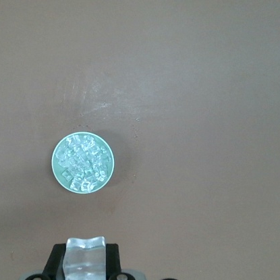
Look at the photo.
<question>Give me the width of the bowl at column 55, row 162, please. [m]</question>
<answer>0.135</answer>
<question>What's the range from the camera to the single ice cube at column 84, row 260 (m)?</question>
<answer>0.142</answer>
